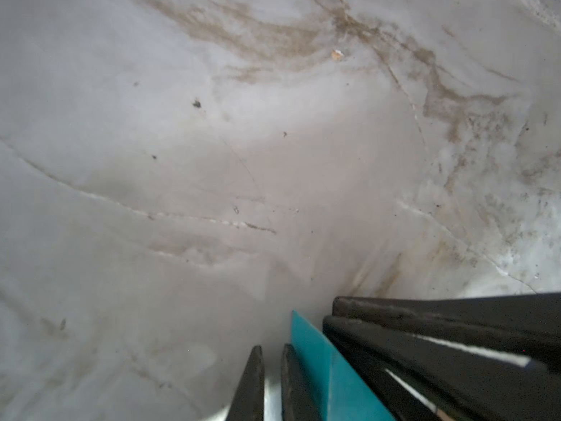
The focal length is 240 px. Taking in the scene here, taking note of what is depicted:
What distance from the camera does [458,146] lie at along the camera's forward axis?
12.7 centimetres

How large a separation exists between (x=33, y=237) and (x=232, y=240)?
0.059 m

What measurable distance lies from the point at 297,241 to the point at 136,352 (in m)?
0.067

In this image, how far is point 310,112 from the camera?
10.1 centimetres

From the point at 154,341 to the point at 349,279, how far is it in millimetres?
78

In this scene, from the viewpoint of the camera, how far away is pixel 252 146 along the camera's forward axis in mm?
93

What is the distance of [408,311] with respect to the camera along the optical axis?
0.265 ft

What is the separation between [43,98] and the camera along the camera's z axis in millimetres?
72

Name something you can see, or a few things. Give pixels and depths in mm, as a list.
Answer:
- teal wedge (327, 369): 71 mm

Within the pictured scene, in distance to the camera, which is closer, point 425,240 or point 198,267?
point 198,267

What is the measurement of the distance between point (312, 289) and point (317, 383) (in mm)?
32

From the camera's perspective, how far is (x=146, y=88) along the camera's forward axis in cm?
8.1

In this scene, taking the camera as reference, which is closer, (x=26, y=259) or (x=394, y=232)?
(x=26, y=259)

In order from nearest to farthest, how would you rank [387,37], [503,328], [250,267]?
[503,328] < [250,267] < [387,37]

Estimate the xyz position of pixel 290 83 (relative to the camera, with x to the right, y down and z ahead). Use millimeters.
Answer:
(4, -47, 98)

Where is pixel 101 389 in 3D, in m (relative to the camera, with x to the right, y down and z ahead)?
(-0.058, 0.054, 0.075)

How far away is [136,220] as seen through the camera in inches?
3.12

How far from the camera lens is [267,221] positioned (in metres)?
0.094
